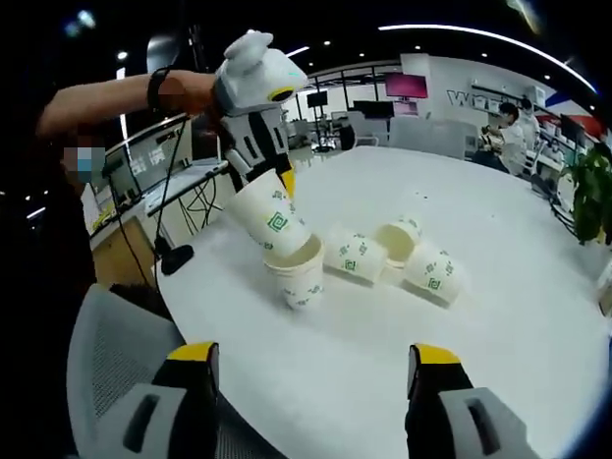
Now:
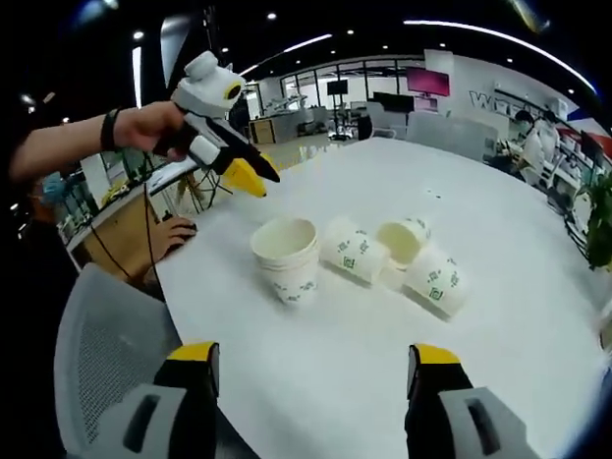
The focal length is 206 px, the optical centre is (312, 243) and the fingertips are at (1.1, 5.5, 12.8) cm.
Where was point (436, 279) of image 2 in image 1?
[433, 270]
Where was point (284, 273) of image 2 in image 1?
[292, 279]
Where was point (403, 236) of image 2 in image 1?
[398, 236]
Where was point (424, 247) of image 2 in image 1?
[418, 244]
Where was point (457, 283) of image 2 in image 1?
[452, 272]
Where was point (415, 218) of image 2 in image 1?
[407, 219]
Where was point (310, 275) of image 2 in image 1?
[317, 279]
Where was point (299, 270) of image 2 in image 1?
[305, 275]
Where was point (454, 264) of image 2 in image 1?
[447, 255]
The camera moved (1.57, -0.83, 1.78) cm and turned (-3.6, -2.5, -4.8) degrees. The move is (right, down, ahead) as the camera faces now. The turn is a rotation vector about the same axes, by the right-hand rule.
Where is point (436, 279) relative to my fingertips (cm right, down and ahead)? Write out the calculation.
Same point in image 1: (433, 270)
Lens distortion: large, but it has little effect on this depth
With the camera's turn undone = (433, 270) rotated by (3.6, 2.5, 4.8) degrees = (442, 268)
Shift in y = 268 − 279 = -11 px
Pixels from centre = 268 − 243 = 25 px
Depth = (focal length × move down − pixels from centre × move ahead) ÷ shift = (206 × (-0.83) − 25 × 1.78) ÷ (-11) = (-170.98 − 44.5) ÷ (-11) = -215.48 ÷ (-11) = 19.6 cm
Right of the camera ≈ 13.8 cm
Down from the camera ≈ 3.9 cm
From the fingertips = (right, down, depth) − fingertips = (13.8, 3.9, 19.6) − (1.1, 5.5, 12.8) = (12.7, -1.6, 6.8) cm
Is that point where the fingertips would close? no
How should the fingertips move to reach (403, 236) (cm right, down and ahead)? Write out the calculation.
Same point in image 1: (398, 236)
Lens distortion: small
With the camera's turn undone = (398, 236) rotated by (3.6, 2.5, 4.8) degrees = (410, 231)
Shift in x = 410 − 403 = 7 px, too small to triangulate
Depth by eye ≈ 26.6 cm
Right of the camera ≈ 12.6 cm
Down from the camera ≈ -1.0 cm
From the fingertips = (right, down, depth) − fingertips = (12.6, -1.0, 26.6) − (1.1, 5.5, 12.8) = (11.5, -6.5, 13.8) cm
Is that point where the fingertips would close? no
